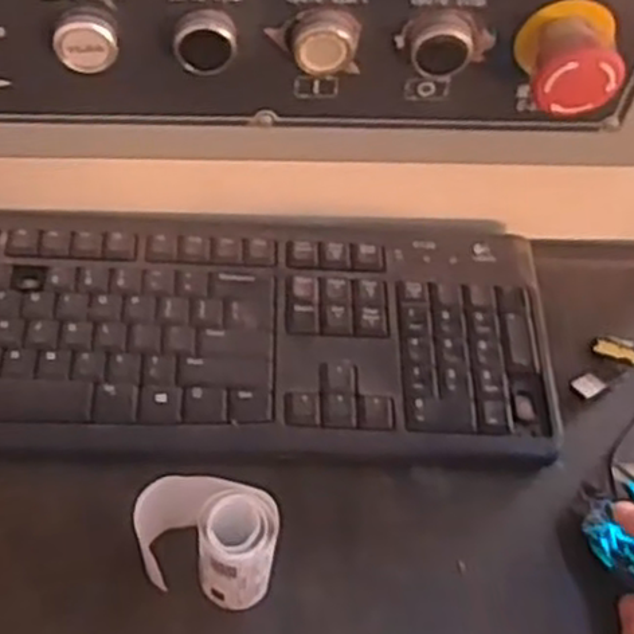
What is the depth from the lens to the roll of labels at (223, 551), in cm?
44.1
